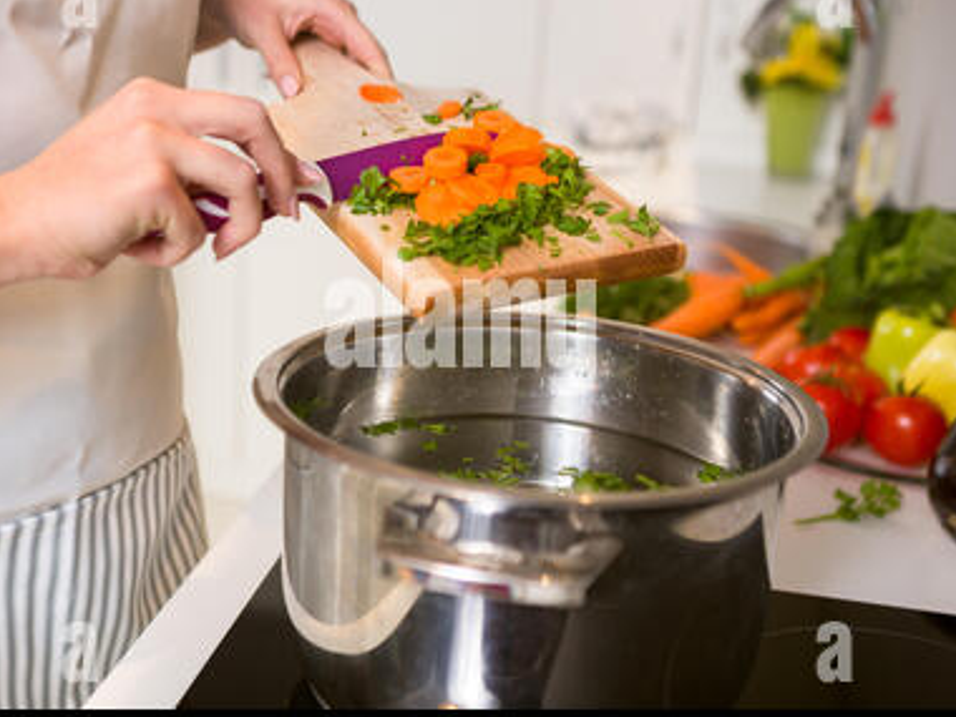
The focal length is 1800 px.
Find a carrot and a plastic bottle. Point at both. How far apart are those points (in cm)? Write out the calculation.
Carrot: pixel (705, 305), depth ≈ 141.3 cm
Plastic bottle: pixel (876, 157), depth ≈ 174.9 cm
Offset across the image ≈ 26.2 cm
Depth offset = 174.9 − 141.3 = 33.6 cm
Distance = √(offset across the image² + depth offset²) = √(26.2² + 33.6²) = 42.6 cm
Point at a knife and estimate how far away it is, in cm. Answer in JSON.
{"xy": [330, 177], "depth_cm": 98.2}
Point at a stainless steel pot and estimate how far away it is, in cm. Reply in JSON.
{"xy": [527, 544], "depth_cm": 78.2}
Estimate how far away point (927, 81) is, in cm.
174.4
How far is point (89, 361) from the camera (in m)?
1.074
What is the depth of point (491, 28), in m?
2.322
